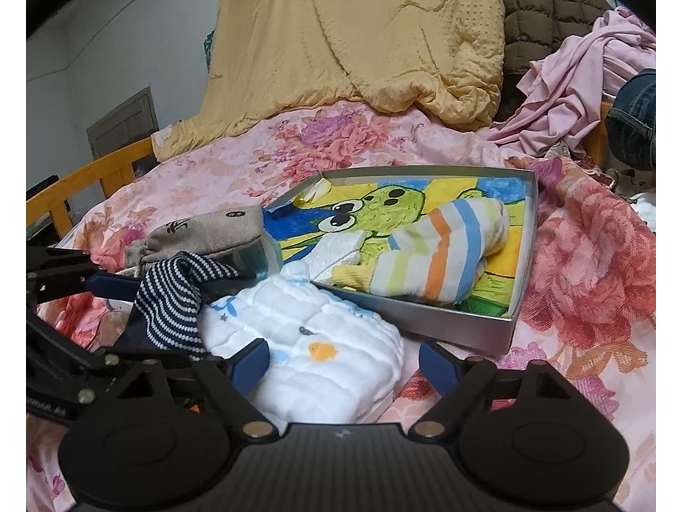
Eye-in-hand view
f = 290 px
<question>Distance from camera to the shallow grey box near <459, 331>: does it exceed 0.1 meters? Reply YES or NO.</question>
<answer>YES</answer>
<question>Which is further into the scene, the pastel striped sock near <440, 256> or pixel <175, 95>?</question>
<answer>pixel <175, 95></answer>
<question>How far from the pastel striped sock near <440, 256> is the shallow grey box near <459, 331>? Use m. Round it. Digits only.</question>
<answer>0.05</answer>
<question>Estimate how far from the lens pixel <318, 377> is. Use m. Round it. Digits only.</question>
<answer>0.13</answer>
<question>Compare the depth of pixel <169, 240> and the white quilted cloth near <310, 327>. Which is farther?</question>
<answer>pixel <169, 240></answer>
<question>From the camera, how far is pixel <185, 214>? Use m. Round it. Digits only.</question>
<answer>0.47</answer>
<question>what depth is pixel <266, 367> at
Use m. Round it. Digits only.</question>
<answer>0.13</answer>
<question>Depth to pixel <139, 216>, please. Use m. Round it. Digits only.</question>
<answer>0.42</answer>
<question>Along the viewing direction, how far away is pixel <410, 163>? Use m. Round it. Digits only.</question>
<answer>0.50</answer>
